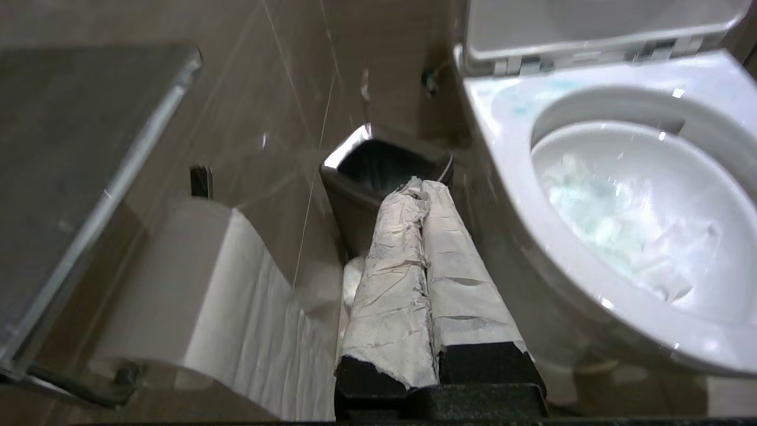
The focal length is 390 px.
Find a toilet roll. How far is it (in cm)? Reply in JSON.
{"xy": [209, 321], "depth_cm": 20.9}
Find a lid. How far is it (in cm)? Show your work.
Pixel: (540, 28)
Opposite edges: (466, 36), (722, 36)
Apparent size = 722 - 466 = 256 px
Actual size: about 38.2 cm
Depth = focal length * actual size / apparent size = 390 * 38.2 / 256 = 58.2 cm
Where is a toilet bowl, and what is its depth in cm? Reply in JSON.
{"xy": [608, 102], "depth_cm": 59.6}
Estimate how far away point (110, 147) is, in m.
0.146
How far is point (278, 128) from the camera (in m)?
0.573
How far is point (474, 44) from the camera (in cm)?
58.2
